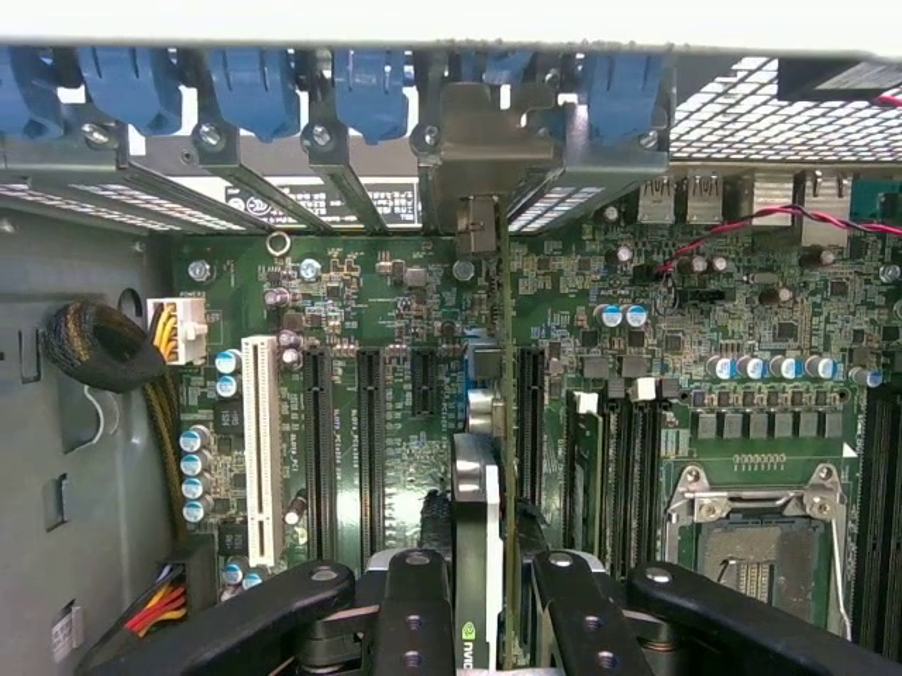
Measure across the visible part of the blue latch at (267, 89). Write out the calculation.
Physical size ~ 1.2 cm
Edge pixels: (218, 99), (294, 84)
Size in pixels = sqrt((294 - 218)**2 + (99 - 84)**2) = 77 px
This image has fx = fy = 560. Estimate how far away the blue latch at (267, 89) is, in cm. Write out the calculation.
Distance from the camera = focal length * physical size / size in pixels = 560 * 1.2 / 77 = 8.7 cm
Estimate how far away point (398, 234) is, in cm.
21.2
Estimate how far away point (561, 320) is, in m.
0.216
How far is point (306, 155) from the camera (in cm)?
11.2
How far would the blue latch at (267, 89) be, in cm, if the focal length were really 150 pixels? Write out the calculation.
Distance from the camera = focal length * physical size / size in pixels = 150 * 1.2 / 77 = 2.3 cm
